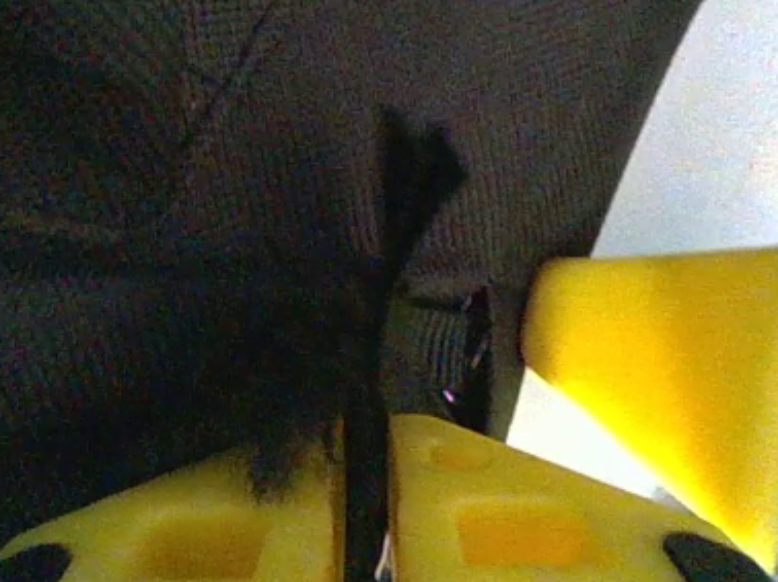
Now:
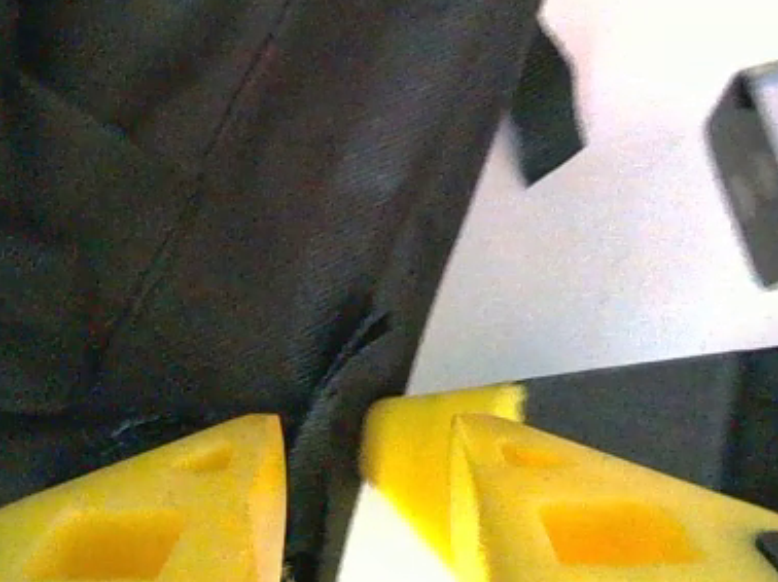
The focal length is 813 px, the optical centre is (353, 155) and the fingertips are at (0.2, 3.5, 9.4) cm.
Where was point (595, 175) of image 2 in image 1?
[766, 8]
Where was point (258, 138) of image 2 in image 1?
out of view
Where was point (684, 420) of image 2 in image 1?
out of view
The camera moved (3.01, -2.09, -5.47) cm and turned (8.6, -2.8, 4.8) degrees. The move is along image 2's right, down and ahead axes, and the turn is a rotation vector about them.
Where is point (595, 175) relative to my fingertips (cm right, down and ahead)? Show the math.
Match in image 1: (766, 8)
Lens distortion: small
Corrected for the turn = (766, 8) rotated by (-8.6, 2.8, -4.8) degrees = (800, 94)
Disparity in x = 800 - 595 = 205 px
Pixels from centre = 800 - 353 = 447 px
Depth = (focal length · move right - pixels from centre · move ahead) / disparity = (813 · 3.01 - 447 · (-5.47)) / 205 = (2447.13 - (-2445.09)) / 205 = 4892.22 / 205 = 23.9 cm
Right of the camera = (x - centre x) · depth / focal length = (595 - 353) · 23.9 / 813 = 7.1 cm
Down from the camera = (y - centre y) · depth / focal length = (175 - 155) · 23.9 / 813 = 0.6 cm
From the fingertips = (right, down, depth) - fingertips = (7.1, 0.6, 23.9) - (0.2, 3.5, 9.4) = (6.9, -2.9, 14.5) cm
Is that point where the fingertips would close? no
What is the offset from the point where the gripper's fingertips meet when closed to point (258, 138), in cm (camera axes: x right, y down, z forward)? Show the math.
Match in image 1: out of view, so can't triangulate
Depth by eye ≈ 15.2 cm
Right of the camera = (x - centre x) · depth / focal length = (258 - 353) · 15.2 / 813 = -1.8 cm
Down from the camera = (y - centre y) · depth / focal length = (138 - 155) · 15.2 / 813 = -0.3 cm
From the fingertips = (right, down, depth) - fingertips = (-1.8, -0.3, 15.2) - (0.2, 3.5, 9.4) = (-2.0, -3.8, 5.8) cm
Is that point where the fingertips would close? no
